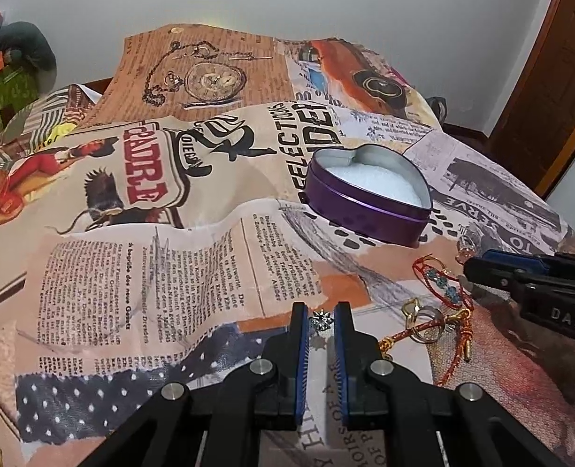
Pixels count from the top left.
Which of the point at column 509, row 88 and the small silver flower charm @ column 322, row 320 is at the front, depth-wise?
The small silver flower charm @ column 322, row 320
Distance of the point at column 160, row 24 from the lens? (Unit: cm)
Roughly 102.5 cm
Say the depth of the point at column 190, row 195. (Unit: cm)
Roughly 22.6 cm
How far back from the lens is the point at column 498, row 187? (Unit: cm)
Roughly 28.5 cm
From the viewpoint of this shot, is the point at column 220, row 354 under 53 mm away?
No
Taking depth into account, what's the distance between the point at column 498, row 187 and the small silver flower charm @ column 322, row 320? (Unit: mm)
Roughly 297 mm
